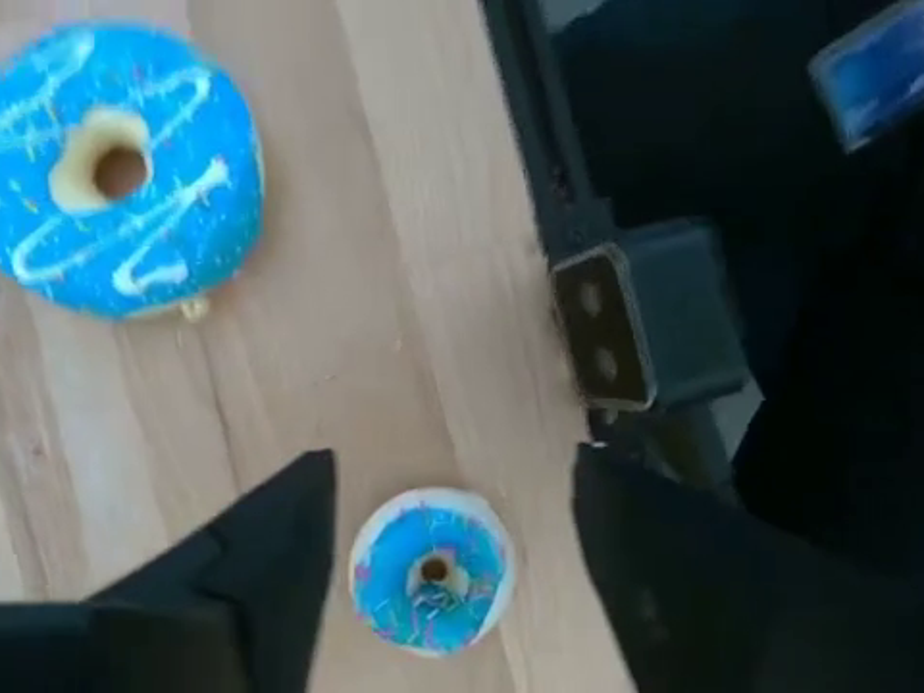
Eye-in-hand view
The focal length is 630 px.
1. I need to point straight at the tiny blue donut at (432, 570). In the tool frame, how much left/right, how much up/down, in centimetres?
Right: 0.1 centimetres / down: 6.1 centimetres
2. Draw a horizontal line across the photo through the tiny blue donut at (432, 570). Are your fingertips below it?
No
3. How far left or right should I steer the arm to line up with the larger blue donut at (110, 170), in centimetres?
Left: 8.6 centimetres
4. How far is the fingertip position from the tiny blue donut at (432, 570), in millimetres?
77 millimetres
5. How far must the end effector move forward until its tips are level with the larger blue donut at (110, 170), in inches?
3.0 inches
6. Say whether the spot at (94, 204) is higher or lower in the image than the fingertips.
Higher
